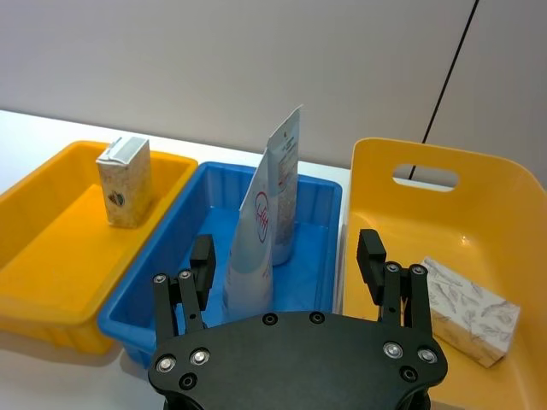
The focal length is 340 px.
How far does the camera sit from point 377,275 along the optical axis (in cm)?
15.5

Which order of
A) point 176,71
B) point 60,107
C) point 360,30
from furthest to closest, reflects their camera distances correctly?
point 60,107 → point 176,71 → point 360,30

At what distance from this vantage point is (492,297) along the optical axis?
333mm

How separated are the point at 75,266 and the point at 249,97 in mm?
342

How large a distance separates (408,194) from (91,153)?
0.406 meters

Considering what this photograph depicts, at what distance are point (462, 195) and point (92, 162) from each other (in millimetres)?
472

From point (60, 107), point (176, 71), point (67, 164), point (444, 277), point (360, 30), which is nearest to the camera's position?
point (444, 277)

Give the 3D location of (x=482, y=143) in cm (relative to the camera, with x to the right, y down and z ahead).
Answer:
(31.9, -9.2, 51.2)

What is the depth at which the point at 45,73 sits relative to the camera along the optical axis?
1.876ft

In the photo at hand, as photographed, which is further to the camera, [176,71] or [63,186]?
[176,71]

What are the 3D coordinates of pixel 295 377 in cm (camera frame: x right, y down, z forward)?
(0.6, 5.1, 9.7)

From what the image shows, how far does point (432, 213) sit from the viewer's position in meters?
0.444

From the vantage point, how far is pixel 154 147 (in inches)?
22.71

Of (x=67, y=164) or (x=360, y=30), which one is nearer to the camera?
(x=67, y=164)

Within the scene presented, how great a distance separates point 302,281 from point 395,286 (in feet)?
0.761

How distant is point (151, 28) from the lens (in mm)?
493

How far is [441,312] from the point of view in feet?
1.032

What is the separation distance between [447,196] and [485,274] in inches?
4.09

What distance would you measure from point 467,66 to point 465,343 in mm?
356

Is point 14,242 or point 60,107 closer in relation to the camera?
point 14,242

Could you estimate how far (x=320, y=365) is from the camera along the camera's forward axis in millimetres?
101

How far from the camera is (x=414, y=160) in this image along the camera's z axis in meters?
0.405

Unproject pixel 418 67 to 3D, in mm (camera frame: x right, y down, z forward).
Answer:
(199, -189, 462)
